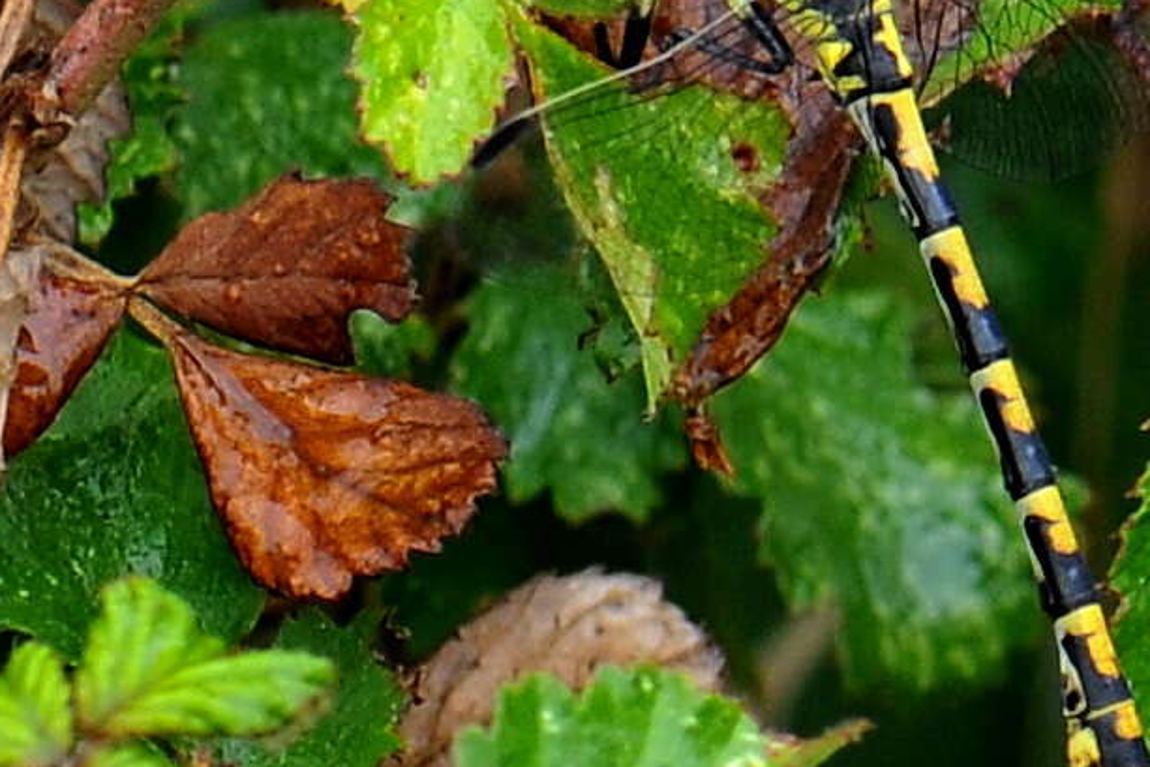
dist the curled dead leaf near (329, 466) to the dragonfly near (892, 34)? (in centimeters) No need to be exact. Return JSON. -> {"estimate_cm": 4}
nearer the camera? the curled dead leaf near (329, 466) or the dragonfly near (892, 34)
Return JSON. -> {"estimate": "curled dead leaf"}
